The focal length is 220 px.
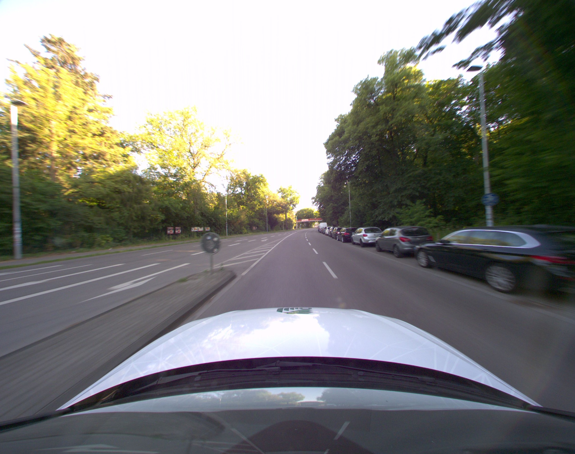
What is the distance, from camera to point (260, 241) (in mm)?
23968

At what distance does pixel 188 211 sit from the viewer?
92.4ft

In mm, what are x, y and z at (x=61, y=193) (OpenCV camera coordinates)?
(-14305, -2005, 13401)

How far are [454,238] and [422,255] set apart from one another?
1626 mm

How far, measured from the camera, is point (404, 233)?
1009 cm

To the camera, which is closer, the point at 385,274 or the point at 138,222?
the point at 385,274

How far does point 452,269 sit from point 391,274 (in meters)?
1.78

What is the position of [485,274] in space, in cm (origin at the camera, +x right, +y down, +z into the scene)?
(479, 120, 533)

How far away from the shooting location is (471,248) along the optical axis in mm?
5682

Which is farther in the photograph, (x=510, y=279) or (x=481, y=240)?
(x=481, y=240)

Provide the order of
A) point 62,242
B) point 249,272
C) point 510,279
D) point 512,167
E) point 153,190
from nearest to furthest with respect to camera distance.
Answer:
point 510,279 → point 249,272 → point 512,167 → point 62,242 → point 153,190

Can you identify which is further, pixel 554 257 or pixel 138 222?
pixel 138 222

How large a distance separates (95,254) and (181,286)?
1242 centimetres

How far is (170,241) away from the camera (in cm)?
2551

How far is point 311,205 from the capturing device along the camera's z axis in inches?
2933

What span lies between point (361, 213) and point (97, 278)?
30.9 meters

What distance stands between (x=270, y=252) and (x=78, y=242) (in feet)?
56.5

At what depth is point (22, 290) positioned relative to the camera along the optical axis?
5.78 metres

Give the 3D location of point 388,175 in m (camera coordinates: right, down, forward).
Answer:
(10.80, -5.55, 23.97)

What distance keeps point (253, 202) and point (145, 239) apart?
115 ft

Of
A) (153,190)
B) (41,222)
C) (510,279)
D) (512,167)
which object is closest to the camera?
(510,279)

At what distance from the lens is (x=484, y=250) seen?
5.31m

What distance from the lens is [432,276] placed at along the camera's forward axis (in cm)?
644
